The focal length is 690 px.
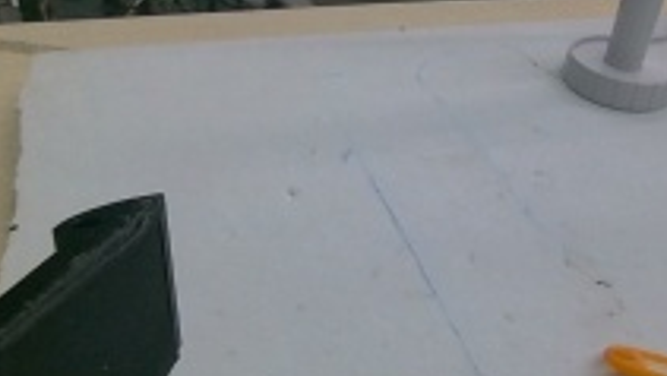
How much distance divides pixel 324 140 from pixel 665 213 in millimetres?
148

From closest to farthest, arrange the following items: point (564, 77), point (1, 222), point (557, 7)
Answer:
point (1, 222) < point (564, 77) < point (557, 7)

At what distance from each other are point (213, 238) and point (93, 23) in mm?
231

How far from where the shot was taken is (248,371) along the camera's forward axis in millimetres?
207

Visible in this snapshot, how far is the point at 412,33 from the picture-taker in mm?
394

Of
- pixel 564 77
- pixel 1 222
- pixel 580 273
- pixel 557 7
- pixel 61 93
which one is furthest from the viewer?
pixel 557 7

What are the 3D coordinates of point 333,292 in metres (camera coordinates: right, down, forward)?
(0.001, 0.035, 0.232)

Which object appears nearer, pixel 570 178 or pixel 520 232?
pixel 520 232

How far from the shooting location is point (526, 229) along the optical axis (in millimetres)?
260

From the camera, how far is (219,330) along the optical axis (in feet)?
0.719

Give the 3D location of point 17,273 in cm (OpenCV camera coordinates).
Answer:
(-10.3, 2.8, 23.9)

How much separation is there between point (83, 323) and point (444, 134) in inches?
10.08

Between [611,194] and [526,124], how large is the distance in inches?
2.31

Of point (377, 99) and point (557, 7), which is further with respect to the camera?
point (557, 7)

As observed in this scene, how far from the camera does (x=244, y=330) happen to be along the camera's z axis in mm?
219

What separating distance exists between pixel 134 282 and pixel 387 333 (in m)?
0.150

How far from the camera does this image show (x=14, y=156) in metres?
0.319

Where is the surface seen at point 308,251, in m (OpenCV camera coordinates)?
(-0.008, 0.023, 0.248)

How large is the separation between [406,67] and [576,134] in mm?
96

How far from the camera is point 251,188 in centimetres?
27.6

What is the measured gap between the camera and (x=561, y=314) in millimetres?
225

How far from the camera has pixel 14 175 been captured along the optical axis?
30.8 cm
